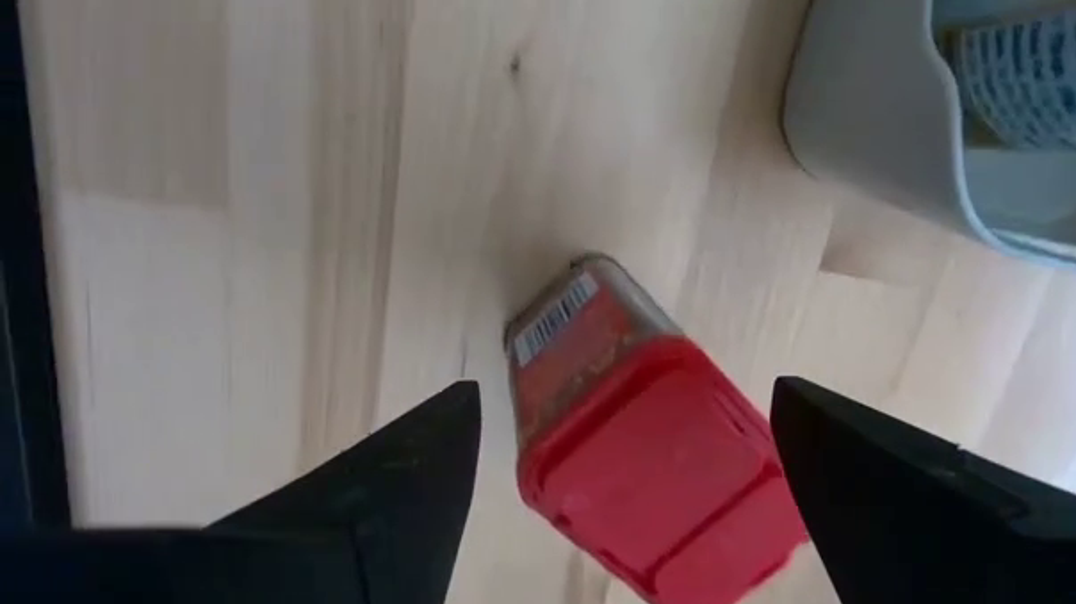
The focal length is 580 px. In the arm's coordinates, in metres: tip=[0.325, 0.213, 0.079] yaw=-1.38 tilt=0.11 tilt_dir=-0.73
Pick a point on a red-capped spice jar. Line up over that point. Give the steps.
Red-capped spice jar: at (643, 460)
Where the gripper would land: (621, 403)
Gap right in the image: about 0.005 m
Gap up in the image: about -0.013 m
Image right, in the arm's axes = (cos(yaw), sin(yaw)) = (cos(-1.38), sin(-1.38)) = (0.190, -0.982)
Image up, in the arm's axes = (-sin(yaw), cos(yaw)) = (0.982, 0.190)
Move = gap right * image right + gap up * image up = 0.005 * (0.190, -0.982) + (-0.013) * (0.982, 0.190) = (-0.012, -0.007) m
Goal = tip + move = (0.325, 0.213) + (-0.012, -0.007) = (0.313, 0.206) m
Distance to move = sqrt((-0.012)^2 + (-0.007)^2) = 0.014 m
Lined up to begin with (within 0.02 m)? 0.014 < 0.02, so yes
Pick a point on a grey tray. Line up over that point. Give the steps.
Grey tray: at (891, 125)
Where the gripper would land: (621, 403)
Gap right in the image: about 0.061 m
Gap up in the image: about 0.052 m
Image right, in the arm's axes = (cos(yaw), sin(yaw)) = (cos(-1.38), sin(-1.38)) = (0.190, -0.982)
Image up, in the arm's axes = (-sin(yaw), cos(yaw)) = (0.982, 0.190)
Move = gap right * image right + gap up * image up = 0.061 * (0.190, -0.982) + 0.052 * (0.982, 0.190) = (0.063, -0.050) m
Goal = tip + move = (0.325, 0.213) + (0.063, -0.050) = (0.388, 0.163) m
Distance to move = sqrt(0.063^2 + (-0.050)^2) = 0.080 m
Lined up to begin with (within 0.02 m)? 0.080 >= 0.02, so no
